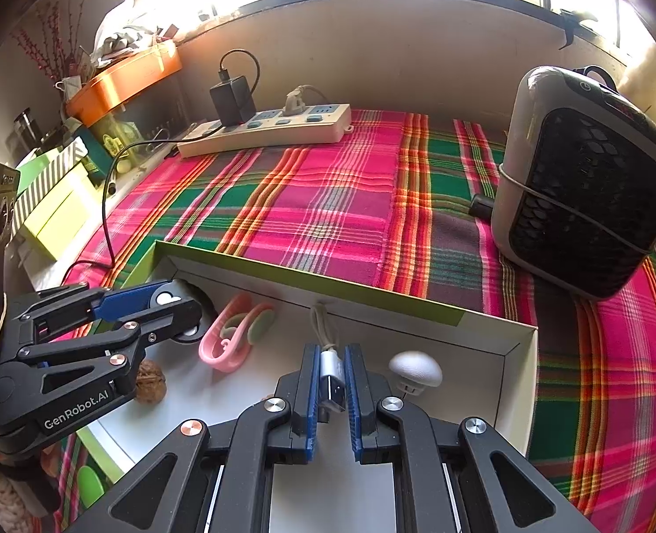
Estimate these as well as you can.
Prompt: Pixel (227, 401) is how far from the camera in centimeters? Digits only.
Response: 12.8

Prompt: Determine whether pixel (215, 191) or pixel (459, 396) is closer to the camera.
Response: pixel (459, 396)

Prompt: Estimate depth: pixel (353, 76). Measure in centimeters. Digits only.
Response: 35.2

